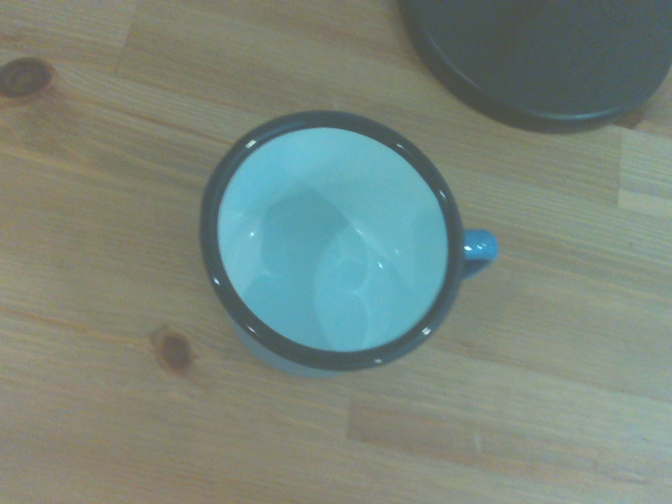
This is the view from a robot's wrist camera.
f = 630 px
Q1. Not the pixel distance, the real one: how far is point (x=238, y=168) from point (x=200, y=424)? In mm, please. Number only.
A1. 114

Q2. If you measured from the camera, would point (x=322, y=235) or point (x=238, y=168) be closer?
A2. point (x=238, y=168)

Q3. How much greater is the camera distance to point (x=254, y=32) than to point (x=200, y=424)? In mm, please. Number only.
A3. 57

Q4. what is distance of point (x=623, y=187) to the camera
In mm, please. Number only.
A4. 329

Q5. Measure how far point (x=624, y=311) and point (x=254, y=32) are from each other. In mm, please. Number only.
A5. 229

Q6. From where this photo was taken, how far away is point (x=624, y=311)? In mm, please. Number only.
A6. 310

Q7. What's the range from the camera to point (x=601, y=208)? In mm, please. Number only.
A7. 324

